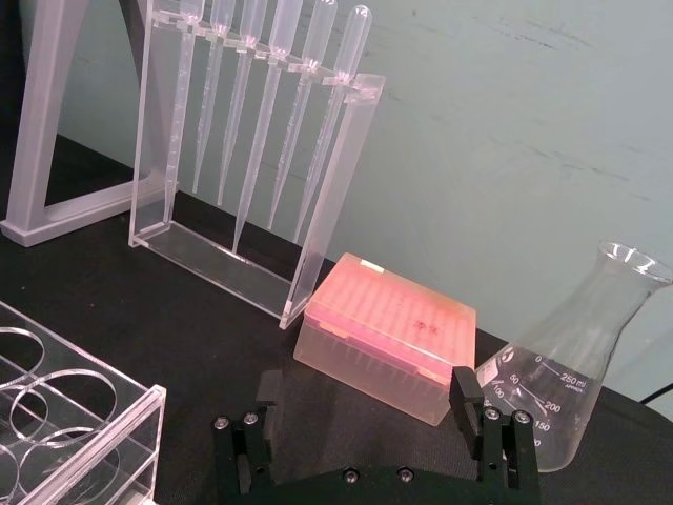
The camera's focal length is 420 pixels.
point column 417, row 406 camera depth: 28.1 cm
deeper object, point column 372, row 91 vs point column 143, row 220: point column 143, row 220
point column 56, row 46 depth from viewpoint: 26.5 cm
